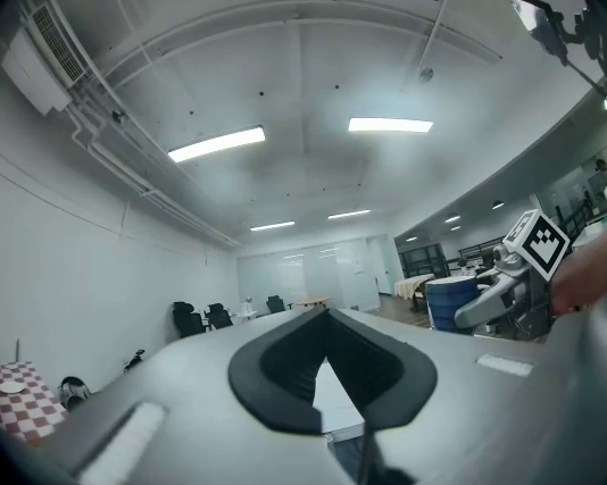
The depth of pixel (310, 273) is 5.83 metres.
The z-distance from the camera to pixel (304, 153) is 3.43 metres.
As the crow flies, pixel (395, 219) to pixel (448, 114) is 3.98 metres.
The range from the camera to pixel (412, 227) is 4.65 metres.
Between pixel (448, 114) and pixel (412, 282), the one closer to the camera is pixel (448, 114).
